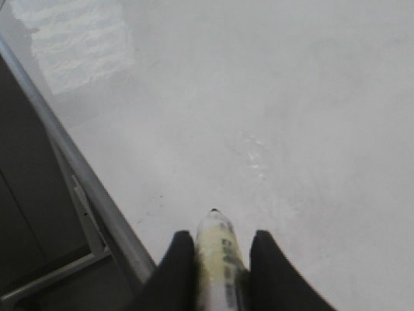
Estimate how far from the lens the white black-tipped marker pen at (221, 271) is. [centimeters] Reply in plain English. I'd say 9.1 cm.
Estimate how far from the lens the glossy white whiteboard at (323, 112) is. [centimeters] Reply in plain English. I'd say 24.8 cm.
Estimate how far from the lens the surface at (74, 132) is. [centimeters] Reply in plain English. I'd say 43.2 cm.
